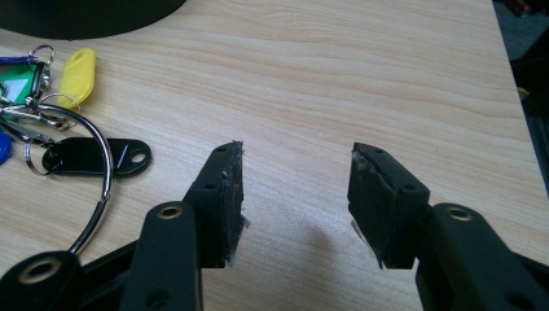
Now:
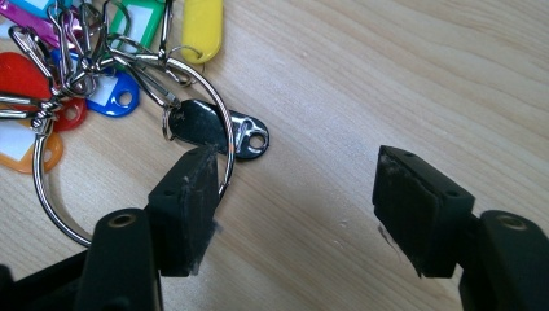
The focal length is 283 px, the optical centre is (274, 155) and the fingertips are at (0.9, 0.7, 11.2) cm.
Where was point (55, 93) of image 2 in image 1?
out of view
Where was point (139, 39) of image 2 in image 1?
[13, 100]
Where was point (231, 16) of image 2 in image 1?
[107, 72]
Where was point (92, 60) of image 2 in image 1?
out of view
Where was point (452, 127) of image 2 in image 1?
[324, 108]
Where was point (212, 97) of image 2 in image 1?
[88, 130]
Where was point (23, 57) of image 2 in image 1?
out of view
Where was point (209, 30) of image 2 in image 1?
[81, 79]
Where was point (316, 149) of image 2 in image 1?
[202, 152]
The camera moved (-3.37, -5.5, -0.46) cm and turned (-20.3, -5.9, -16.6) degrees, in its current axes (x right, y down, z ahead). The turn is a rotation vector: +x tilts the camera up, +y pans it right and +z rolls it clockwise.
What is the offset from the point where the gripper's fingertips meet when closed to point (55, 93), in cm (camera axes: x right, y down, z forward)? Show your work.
Match in image 1: out of view, so can't triangulate
Depth ≈ 11.8 cm
Right of the camera ≈ -9.3 cm
Down from the camera ≈ -2.6 cm
Offset = (right, down, depth) - fingertips = (-9.3, -2.6, 11.8) - (0.9, 0.7, 11.2) = (-10.2, -3.3, 0.6) cm
If I closed now, would that point be between the fingertips? no
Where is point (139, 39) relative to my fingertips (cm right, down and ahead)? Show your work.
Match in image 1: (13, 100)
Lens distortion: small
Corrected for the turn = (13, 100) rotated by (20.3, 5.9, 16.6) degrees = (63, -86)
Parallax in y = -86 - 39 = -125 px
Pixels from centre = -86 - 155 = -241 px
Depth = (focal length × move down - pixels from centre × move ahead) / parallax = (283 × (-5.5) - (-241) × (-0.46)) / (-125) = (-1556.5 - 110.86) / (-125) = -1667.36 / (-125) = 13.3 cm
Right of the camera = (x - centre x) × depth / focal length = (139 - 274) × 13.3 / 283 = -6.3 cm
Down from the camera = (y - centre y) × depth / focal length = (39 - 155) × 13.3 / 283 = -5.5 cm
Offset = (right, down, depth) - fingertips = (-6.3, -5.5, 13.3) - (0.9, 0.7, 11.2) = (-7.2, -6.2, 2.1) cm
If I closed now, would that point be between the fingertips? no
